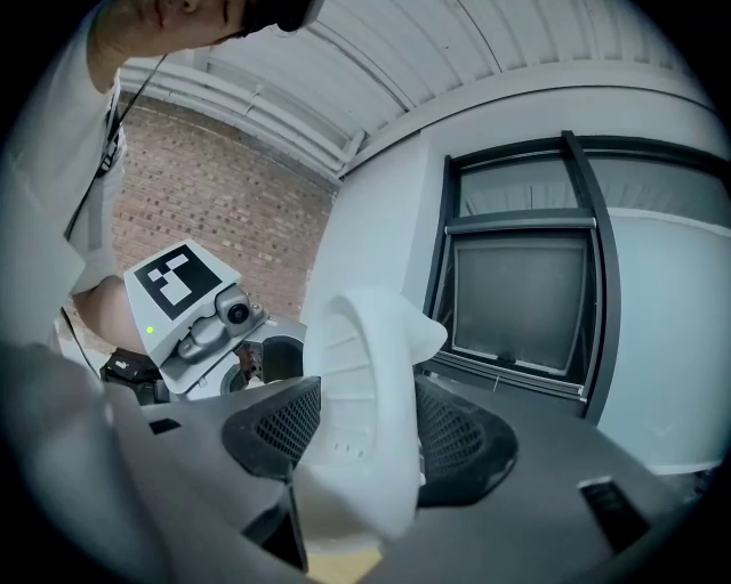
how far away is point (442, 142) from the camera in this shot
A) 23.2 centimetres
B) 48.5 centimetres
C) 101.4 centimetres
C
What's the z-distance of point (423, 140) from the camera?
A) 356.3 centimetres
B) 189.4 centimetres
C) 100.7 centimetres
C
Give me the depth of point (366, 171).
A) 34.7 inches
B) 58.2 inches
B
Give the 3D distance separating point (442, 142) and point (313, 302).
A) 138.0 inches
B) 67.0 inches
B
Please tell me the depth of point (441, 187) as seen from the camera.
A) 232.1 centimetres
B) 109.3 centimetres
B
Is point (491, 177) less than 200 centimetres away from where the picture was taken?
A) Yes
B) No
A
